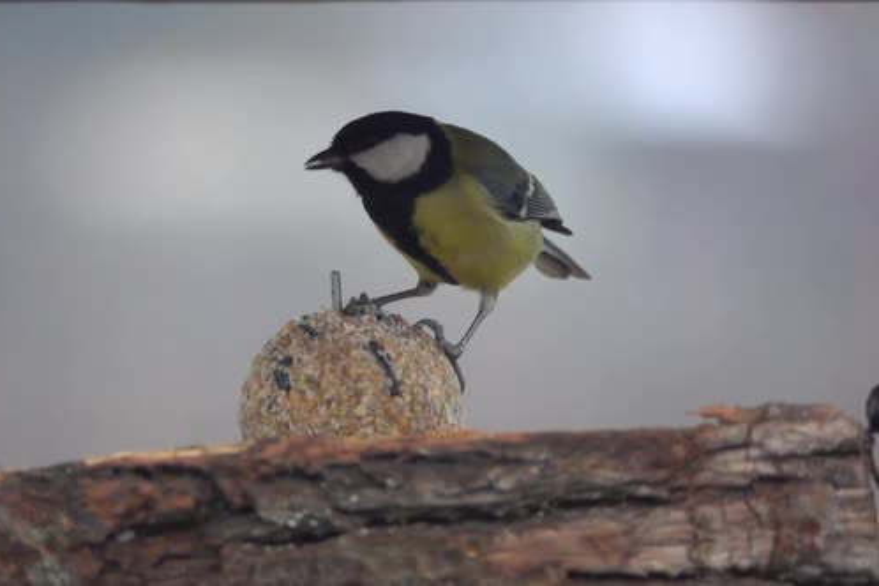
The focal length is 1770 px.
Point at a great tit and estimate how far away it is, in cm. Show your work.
Location: (449, 207)
Edges: (346, 126), (586, 277)
Size in the image = sqrt((586 - 346)^2 + (277 - 126)^2) = 284 px
True size ≈ 9.2 cm
Distance = focal length * true size / size in the image = 1770 * 9.2 / 284 = 57.3 cm
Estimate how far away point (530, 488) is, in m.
0.41
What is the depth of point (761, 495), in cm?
41.1
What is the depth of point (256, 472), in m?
0.41
